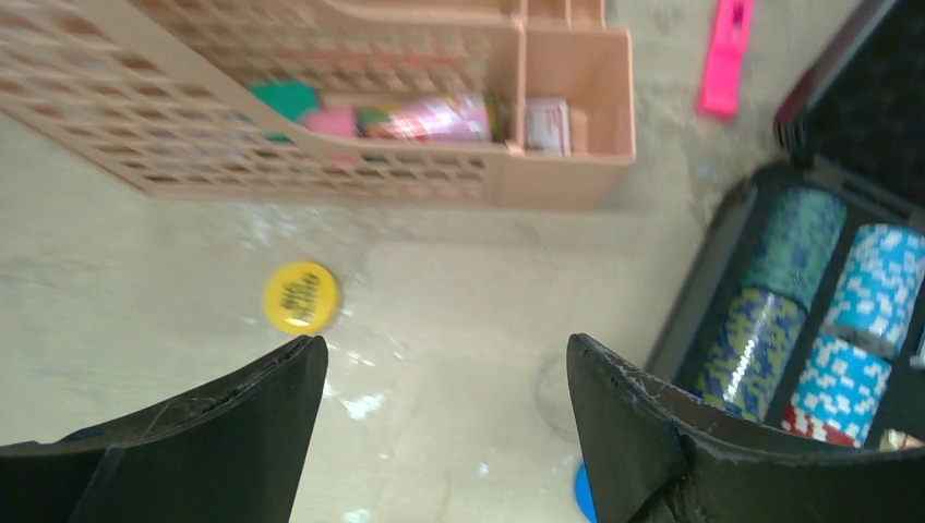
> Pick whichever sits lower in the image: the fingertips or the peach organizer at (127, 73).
the fingertips
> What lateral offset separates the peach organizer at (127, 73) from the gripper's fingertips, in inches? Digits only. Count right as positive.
-5.3
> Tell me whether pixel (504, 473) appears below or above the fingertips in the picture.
below
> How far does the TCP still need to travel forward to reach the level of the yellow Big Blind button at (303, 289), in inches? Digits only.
4.7
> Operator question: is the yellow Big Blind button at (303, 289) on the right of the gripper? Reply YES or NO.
NO
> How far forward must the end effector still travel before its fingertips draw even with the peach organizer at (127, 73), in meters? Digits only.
0.106
